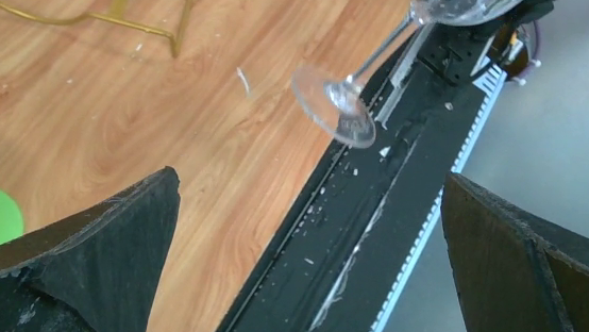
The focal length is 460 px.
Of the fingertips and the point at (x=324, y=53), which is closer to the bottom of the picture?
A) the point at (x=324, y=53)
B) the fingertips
B
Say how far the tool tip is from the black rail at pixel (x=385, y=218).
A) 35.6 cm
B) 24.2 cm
A
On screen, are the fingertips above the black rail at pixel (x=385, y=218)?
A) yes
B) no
A
